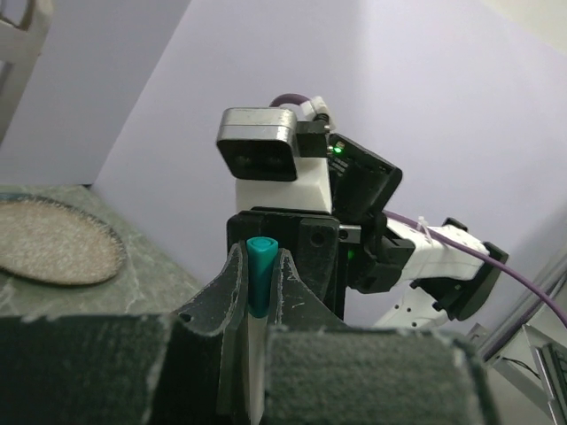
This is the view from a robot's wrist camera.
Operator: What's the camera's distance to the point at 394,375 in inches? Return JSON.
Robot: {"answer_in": 1.2}
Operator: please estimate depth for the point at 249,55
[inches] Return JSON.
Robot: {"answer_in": 32.3}
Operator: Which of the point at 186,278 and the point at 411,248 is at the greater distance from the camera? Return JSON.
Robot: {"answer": "point at 186,278"}
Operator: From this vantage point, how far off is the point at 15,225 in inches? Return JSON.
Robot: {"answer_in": 24.3}
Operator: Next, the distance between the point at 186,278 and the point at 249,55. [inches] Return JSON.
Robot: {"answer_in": 21.7}
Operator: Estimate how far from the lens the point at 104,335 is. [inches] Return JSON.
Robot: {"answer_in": 1.3}
